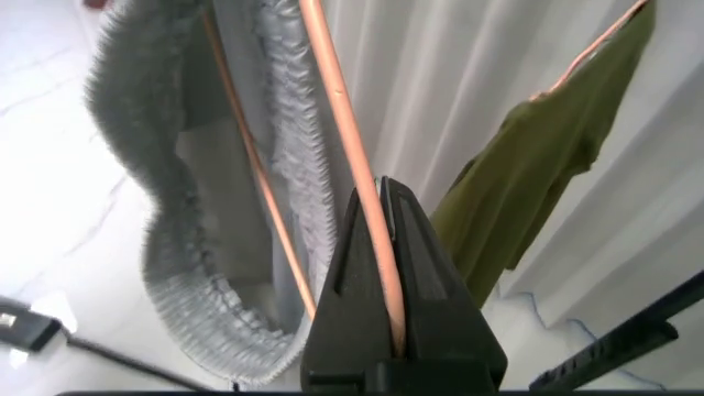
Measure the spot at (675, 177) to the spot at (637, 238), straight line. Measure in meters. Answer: Around 0.186 meters, point to point.
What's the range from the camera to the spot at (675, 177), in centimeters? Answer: Roughly 81.3 centimeters.
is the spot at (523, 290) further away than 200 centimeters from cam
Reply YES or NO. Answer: NO
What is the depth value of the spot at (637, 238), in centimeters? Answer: It's roughly 91.9 centimeters from the lens.
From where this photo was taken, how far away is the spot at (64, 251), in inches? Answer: 47.5 inches or so.
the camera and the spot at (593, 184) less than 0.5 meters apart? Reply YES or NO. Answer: NO
